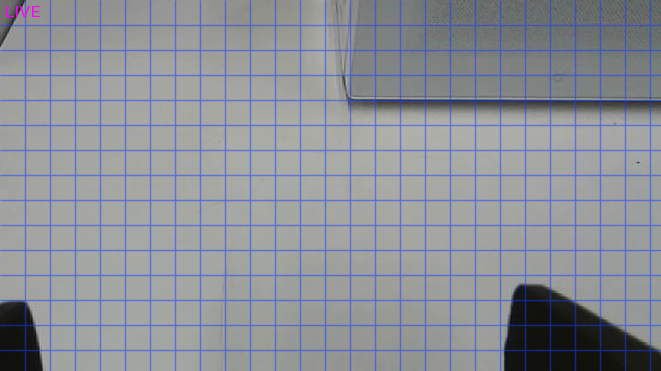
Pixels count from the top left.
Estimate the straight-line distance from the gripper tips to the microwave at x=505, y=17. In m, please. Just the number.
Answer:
0.415
